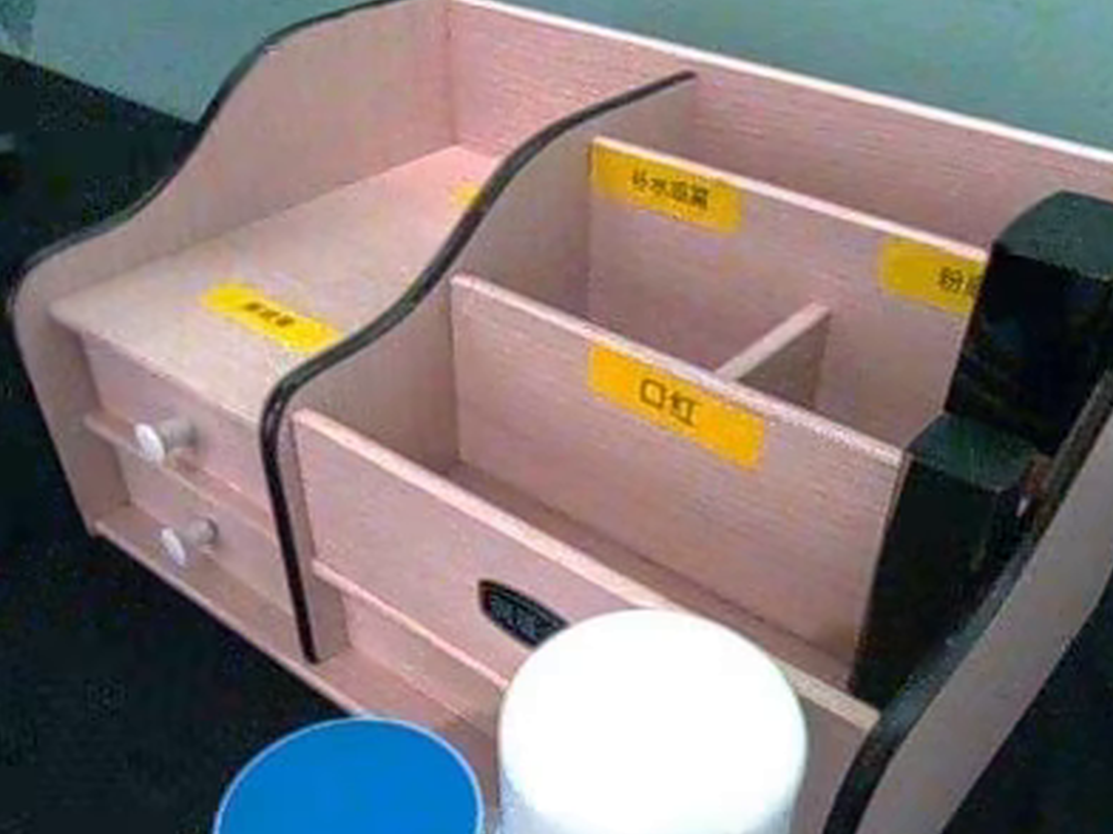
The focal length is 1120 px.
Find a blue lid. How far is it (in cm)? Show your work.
Pixel: (350, 818)
Edge pixels: (217, 825), (481, 825)
Span in the image = 481 - 217 = 264 px
Physical span ~ 5.3 cm
Distance = focal length * physical span / span in the image = 1120 * 5.3 / 264 = 22.5 cm
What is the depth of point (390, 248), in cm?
35.6
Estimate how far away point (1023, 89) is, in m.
0.379
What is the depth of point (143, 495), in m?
0.365
